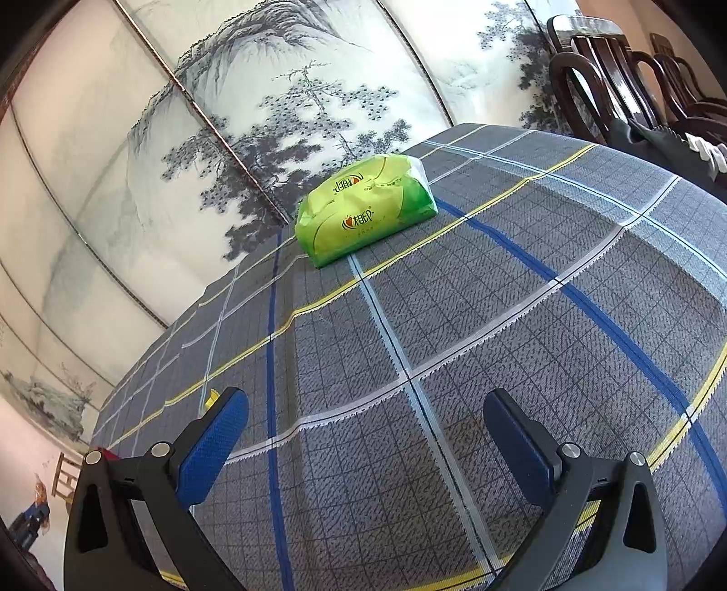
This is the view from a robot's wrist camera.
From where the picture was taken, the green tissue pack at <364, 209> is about 242mm away.
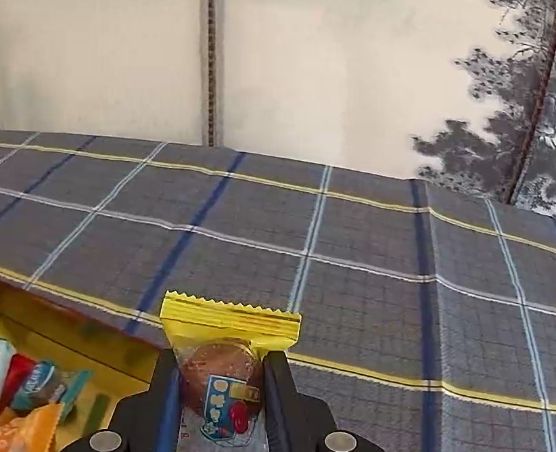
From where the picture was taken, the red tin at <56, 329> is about 235mm away.
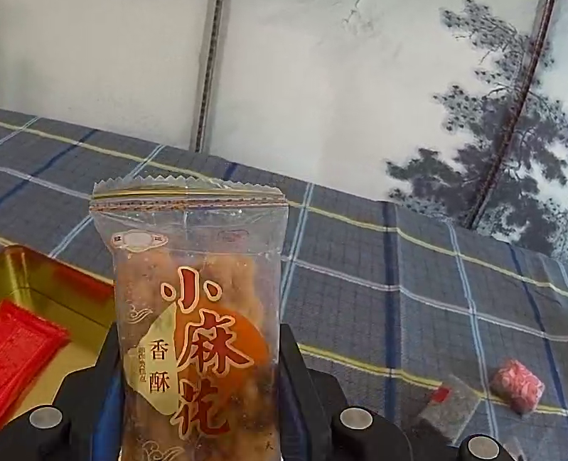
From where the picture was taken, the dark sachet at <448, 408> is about 298mm away.
